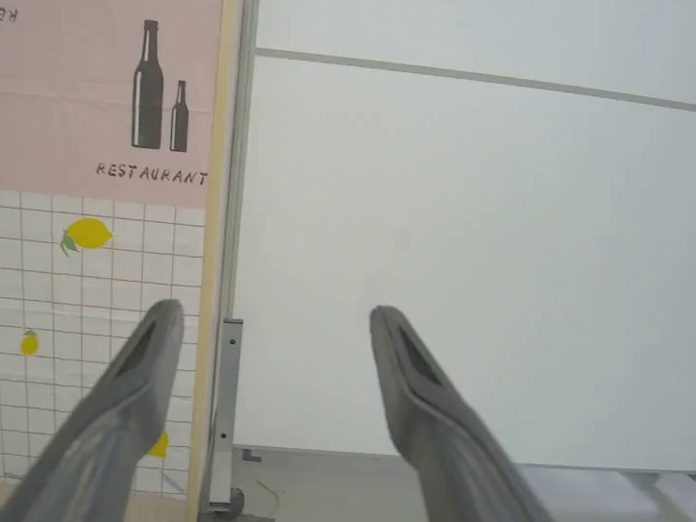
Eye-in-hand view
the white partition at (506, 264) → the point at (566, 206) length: 157 mm.
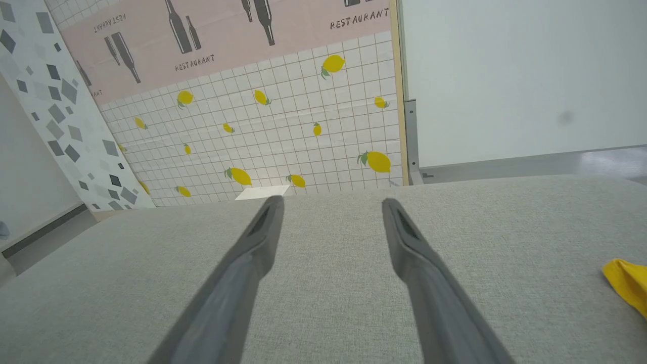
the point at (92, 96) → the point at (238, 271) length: 1430 mm.
